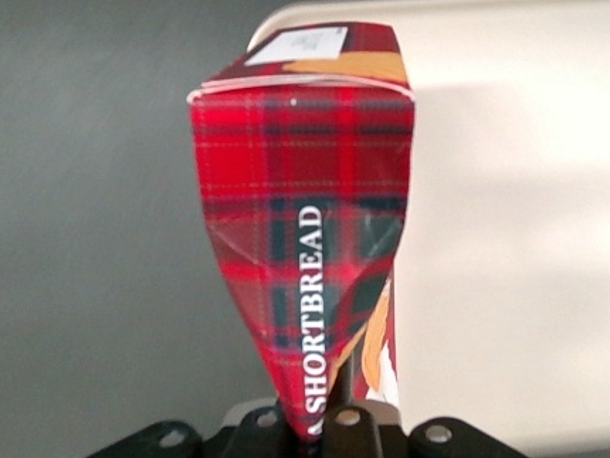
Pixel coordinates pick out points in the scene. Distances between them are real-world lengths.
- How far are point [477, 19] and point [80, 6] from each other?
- Best guess: 211 mm.
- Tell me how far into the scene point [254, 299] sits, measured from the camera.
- Roughly 114 mm from the viewpoint.
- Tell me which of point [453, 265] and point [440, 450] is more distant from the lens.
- Point [453, 265], by depth.
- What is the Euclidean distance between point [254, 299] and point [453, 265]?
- It comes to 220 mm.
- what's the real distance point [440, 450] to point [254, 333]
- Around 43 mm.
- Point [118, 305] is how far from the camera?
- Estimated at 324 mm.
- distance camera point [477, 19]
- 284 mm.
